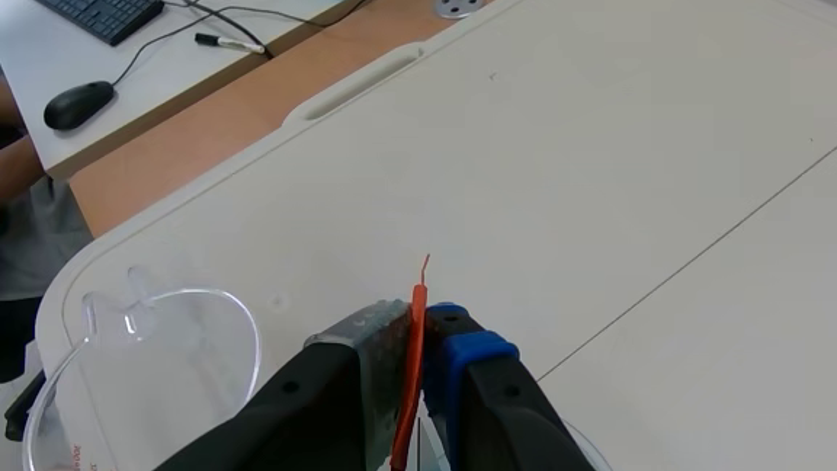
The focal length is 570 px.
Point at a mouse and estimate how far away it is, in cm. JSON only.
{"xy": [80, 106], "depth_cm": 80.7}
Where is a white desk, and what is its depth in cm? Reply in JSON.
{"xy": [162, 66], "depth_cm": 85.3}
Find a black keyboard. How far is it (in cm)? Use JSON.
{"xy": [89, 3], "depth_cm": 96.5}
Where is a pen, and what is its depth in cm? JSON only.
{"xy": [231, 42], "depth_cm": 84.7}
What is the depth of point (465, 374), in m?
0.098
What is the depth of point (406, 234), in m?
0.343
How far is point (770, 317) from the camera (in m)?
0.278
